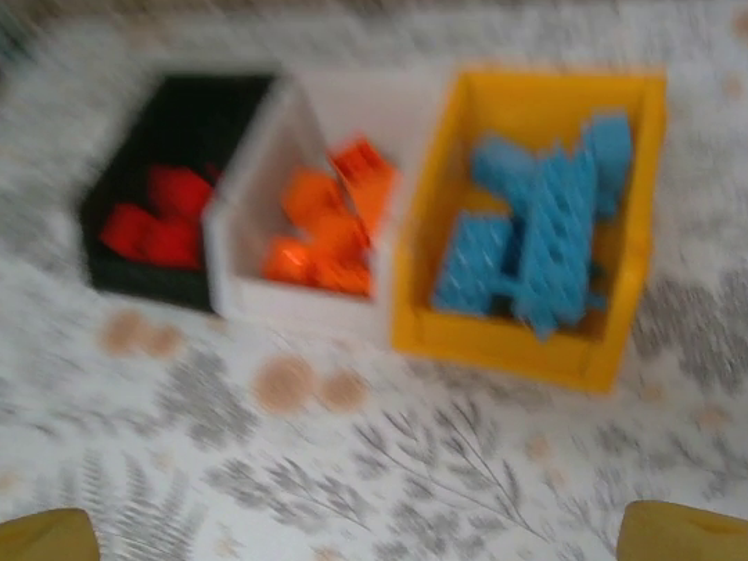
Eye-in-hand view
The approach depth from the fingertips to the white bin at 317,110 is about 36 cm.
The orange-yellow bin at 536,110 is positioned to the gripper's right.
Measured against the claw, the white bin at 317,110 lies left.
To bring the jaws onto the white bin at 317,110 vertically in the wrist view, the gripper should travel 5 cm up.
